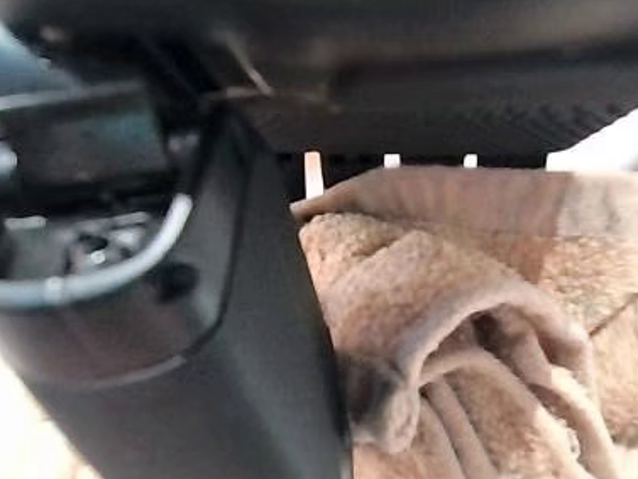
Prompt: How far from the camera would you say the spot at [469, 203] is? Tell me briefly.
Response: Somewhere near 9.7 centimeters.

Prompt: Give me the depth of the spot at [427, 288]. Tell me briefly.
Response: Around 8.6 centimeters.

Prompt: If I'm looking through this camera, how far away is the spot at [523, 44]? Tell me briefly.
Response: Depth: 5.1 centimeters.

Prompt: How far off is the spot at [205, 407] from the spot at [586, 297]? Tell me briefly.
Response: Around 7.5 centimeters, point to point.

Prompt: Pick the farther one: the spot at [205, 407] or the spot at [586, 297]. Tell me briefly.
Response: That's the spot at [586, 297].

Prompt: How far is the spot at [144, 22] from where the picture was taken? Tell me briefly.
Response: It's 5.3 centimeters away.

